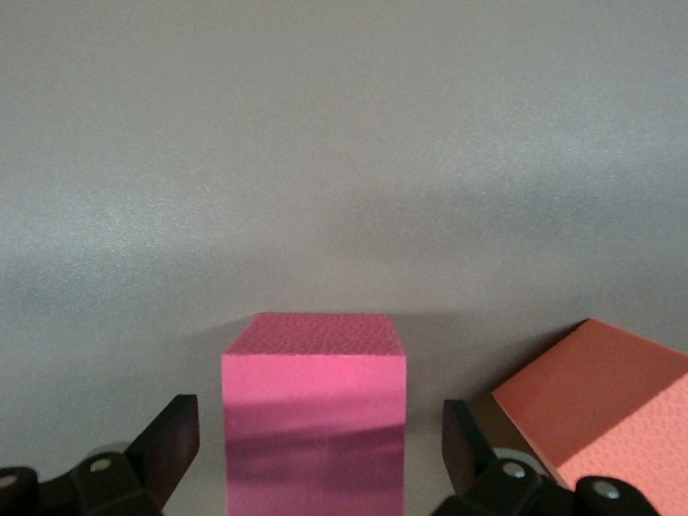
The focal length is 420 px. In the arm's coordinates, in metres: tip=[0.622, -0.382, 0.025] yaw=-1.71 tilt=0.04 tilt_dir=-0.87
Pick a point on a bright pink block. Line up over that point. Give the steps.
Bright pink block: at (314, 413)
Where the gripper would land: (321, 420)
Offset right in the picture ≈ -0.001 m
Offset up in the picture ≈ 0.016 m
Picture right, in the arm's axes = (cos(yaw), sin(yaw)) = (cos(-1.71), sin(-1.71)) = (-0.139, -0.990)
Picture up, in the arm's axes = (-sin(yaw), cos(yaw)) = (0.990, -0.139)
Move = offset right × picture right + offset up × picture up = -0.001 × (-0.139, -0.990) + 0.016 × (0.990, -0.139) = (0.016, -0.001) m
New position = tip + move = (0.622, -0.382) + (0.016, -0.001) = (0.638, -0.383) m
Length of the move = √(0.016² + (-0.001)²) = 0.016 m
Already lined up (within 0.02 m)? 0.016 < 0.02, so yes
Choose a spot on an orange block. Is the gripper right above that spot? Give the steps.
Orange block: at (603, 404)
Where the gripper would land: (321, 420)
Offset right in the picture ≈ 0.101 m
Offset up in the picture ≈ 0.011 m
Picture right, in the arm's axes = (cos(yaw), sin(yaw)) = (cos(-1.71), sin(-1.71)) = (-0.139, -0.990)
Picture up, in the arm's axes = (-sin(yaw), cos(yaw)) = (0.990, -0.139)
Move = offset right × picture right + offset up × picture up = 0.101 × (-0.139, -0.990) + 0.011 × (0.990, -0.139) = (-0.003, -0.102) m
New position = tip + move = (0.622, -0.382) + (-0.003, -0.102) = (0.619, -0.484) m
Length of the move = √((-0.003)² + (-0.102)²) = 0.102 m
Lined up (within 0.02 m)? 0.102 ≥ 0.02, so no
